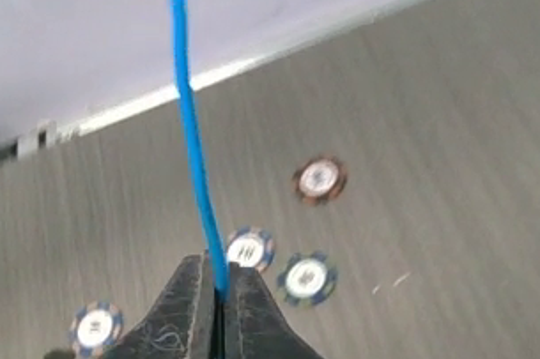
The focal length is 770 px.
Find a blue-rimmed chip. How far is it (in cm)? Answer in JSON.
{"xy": [305, 282], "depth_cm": 51.8}
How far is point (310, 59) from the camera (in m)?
0.642
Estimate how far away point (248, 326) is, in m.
0.107
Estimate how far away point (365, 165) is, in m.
0.560
